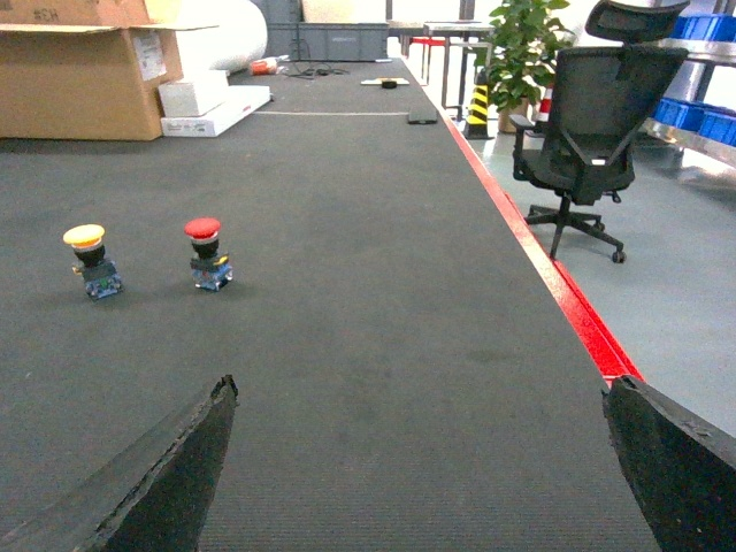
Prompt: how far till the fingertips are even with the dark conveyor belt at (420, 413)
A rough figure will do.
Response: That'd be 20 cm.

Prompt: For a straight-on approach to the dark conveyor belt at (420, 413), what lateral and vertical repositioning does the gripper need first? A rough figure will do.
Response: Shift it 2 cm to the right and 21 cm down.

